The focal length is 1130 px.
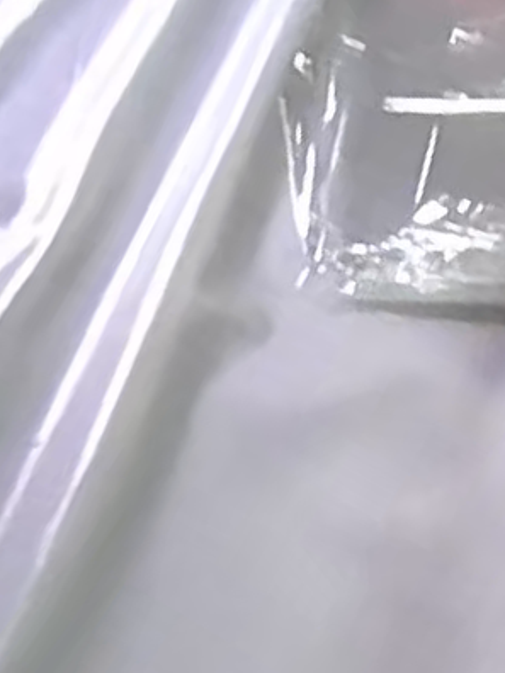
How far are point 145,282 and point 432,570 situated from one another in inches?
9.54

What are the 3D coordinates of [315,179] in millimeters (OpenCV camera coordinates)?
(40, -101, 720)

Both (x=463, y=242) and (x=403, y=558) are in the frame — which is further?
(x=463, y=242)

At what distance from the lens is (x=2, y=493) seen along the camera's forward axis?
23.40 inches

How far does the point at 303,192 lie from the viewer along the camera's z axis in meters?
0.712

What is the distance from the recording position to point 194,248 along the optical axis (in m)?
0.696

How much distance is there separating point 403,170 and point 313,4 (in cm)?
17.2

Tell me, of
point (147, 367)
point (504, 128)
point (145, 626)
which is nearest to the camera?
point (145, 626)

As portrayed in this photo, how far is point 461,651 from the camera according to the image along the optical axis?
0.547 m

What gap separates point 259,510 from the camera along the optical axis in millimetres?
592

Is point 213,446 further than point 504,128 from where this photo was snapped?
No

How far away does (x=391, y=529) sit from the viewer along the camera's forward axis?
0.587m

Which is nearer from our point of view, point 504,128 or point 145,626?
point 145,626

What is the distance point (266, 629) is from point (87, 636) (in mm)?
88

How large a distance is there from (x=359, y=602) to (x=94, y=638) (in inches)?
5.23

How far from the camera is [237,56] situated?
79.0 cm

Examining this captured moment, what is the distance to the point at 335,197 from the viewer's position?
0.709m

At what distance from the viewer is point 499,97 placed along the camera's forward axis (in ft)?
2.496

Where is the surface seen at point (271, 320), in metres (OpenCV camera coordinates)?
(0.011, -0.009, 0.656)

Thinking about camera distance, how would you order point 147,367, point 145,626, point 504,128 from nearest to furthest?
point 145,626 → point 147,367 → point 504,128

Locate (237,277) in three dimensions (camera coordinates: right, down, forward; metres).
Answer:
(-0.009, -0.035, 0.675)

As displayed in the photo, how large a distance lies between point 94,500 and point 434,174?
303 millimetres

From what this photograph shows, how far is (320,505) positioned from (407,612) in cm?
7.2
